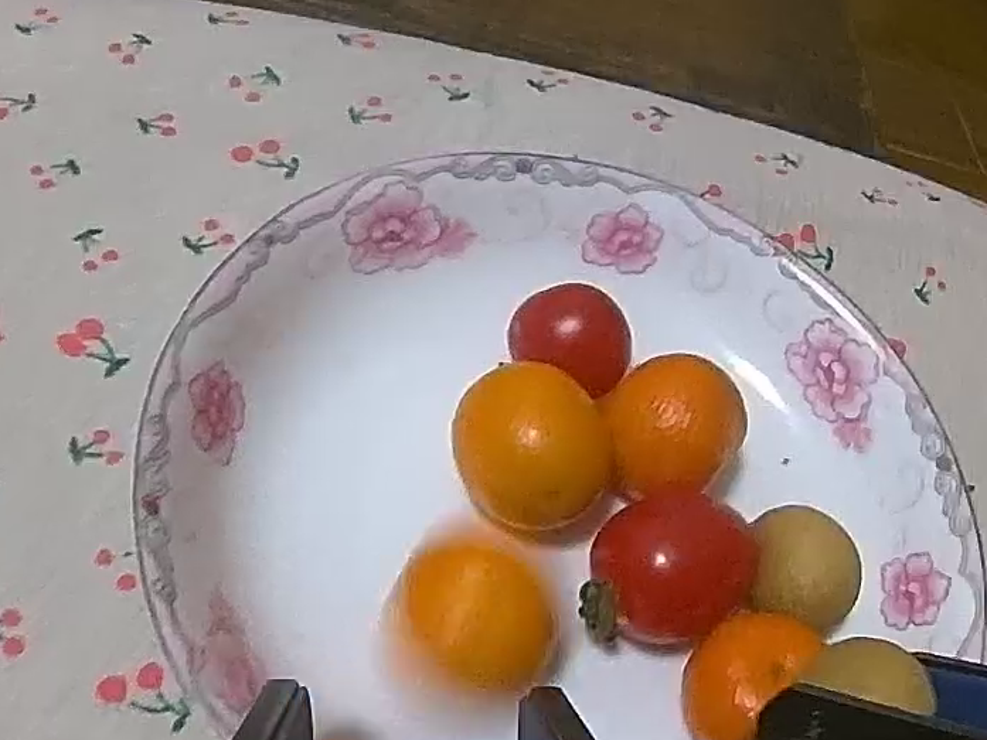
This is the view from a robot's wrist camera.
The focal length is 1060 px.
which way does the plate at [198, 419] need to move to get to the blurred orange at [475, 616]? left or right?
=> right
Can you tell me if the blurred orange at [475, 616] is narrow enough for a gripper that opens to 20mm? Yes or no?
=> No.
Which is it in the photo: is the plate at [198, 419] up or down from the blurred orange at [475, 616]?
=> up
